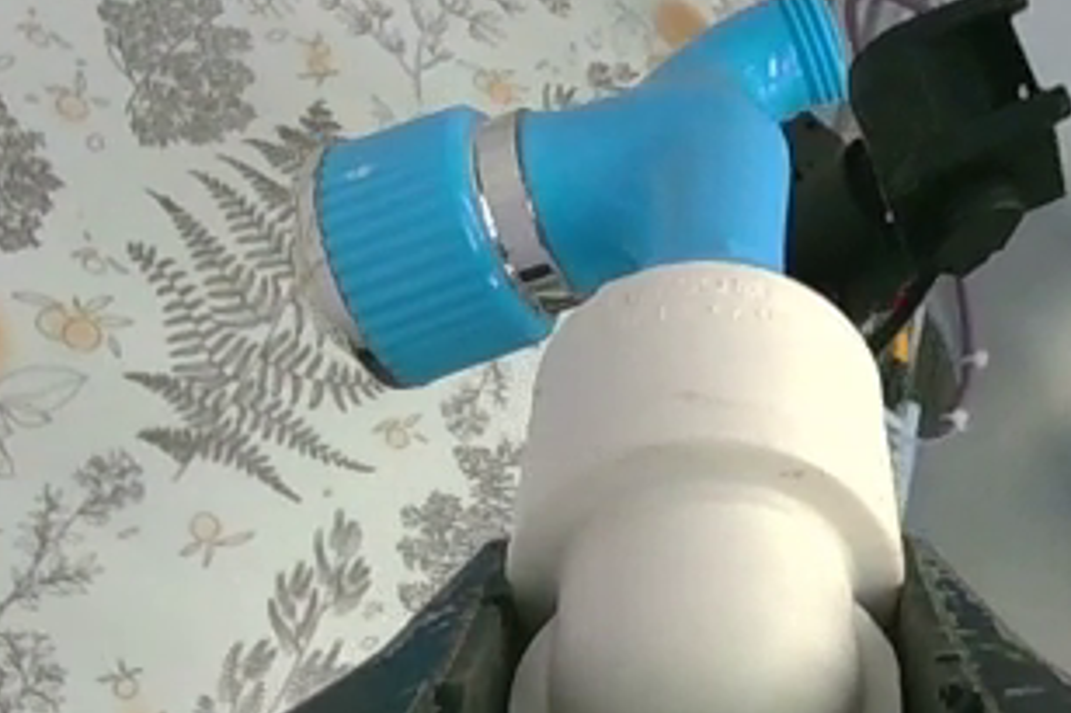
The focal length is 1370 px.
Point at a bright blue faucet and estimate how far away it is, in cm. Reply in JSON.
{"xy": [453, 231], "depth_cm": 18.7}
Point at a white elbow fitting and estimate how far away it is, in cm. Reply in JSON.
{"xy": [707, 561], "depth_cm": 11.2}
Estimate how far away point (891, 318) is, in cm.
60.8
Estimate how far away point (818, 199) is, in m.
0.567
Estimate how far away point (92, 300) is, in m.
0.397
